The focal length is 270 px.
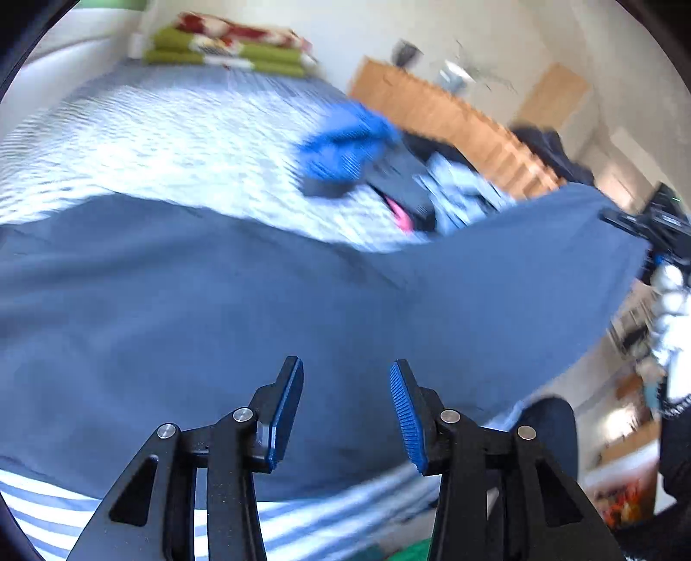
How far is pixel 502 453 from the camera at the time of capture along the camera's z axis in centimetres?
6.0

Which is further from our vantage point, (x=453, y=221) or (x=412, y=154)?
(x=412, y=154)

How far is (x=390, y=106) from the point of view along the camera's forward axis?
1.032 meters

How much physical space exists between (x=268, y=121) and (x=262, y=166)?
0.920 feet

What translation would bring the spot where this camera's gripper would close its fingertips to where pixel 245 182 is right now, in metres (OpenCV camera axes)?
(-0.165, -0.214, 0.255)

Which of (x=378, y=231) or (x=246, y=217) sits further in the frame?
(x=378, y=231)

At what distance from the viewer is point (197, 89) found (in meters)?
0.631

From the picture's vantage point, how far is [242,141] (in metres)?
0.463

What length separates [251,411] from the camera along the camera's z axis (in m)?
0.076

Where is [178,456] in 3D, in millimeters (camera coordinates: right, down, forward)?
(-50, 48, 55)

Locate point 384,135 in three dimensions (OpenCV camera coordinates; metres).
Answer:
(0.079, -0.334, 0.495)

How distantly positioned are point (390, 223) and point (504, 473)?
0.466m

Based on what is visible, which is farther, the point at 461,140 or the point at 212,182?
the point at 461,140

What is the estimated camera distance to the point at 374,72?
1.072 m

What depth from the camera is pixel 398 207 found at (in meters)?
0.491

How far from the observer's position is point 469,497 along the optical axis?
0.142 feet

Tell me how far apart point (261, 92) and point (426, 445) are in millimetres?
1179

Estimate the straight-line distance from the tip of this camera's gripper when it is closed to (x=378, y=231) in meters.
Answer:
0.353

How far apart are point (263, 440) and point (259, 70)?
5.238 ft

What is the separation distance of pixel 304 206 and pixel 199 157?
0.225 metres

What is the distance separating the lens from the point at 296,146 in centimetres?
53.3

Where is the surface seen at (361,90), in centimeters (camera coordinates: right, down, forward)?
(7.8, -112.8, 117.5)

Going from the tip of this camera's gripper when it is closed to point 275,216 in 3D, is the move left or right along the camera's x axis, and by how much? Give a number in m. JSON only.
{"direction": "left", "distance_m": 0.104}

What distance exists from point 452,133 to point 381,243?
72.7 cm

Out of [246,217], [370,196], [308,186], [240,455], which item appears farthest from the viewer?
[370,196]

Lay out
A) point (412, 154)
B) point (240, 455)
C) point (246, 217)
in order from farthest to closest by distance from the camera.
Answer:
1. point (412, 154)
2. point (246, 217)
3. point (240, 455)

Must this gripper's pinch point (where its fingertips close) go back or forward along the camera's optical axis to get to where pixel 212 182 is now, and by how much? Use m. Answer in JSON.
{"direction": "forward", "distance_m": 0.223}
